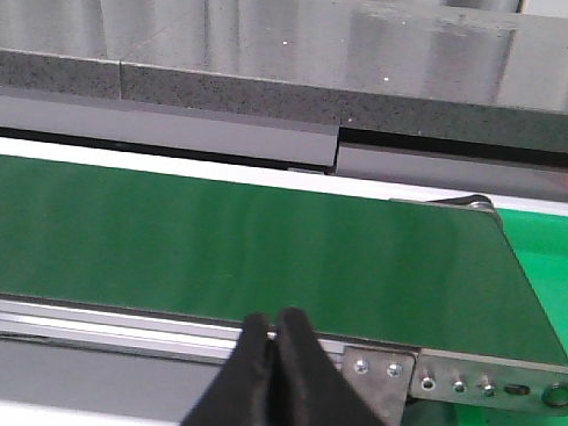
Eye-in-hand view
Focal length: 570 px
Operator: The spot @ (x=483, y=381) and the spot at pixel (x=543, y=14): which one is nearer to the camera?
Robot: spot @ (x=483, y=381)
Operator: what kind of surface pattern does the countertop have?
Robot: It's grey with a fine speckled, stone-like pattern.
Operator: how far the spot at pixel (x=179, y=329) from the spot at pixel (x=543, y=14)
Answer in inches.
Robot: 42.1
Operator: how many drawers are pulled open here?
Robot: One drawer is pulled open.
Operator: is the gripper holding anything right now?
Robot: No, nothing can be seen held in the dark, blurry gripper at the bottom of the view.
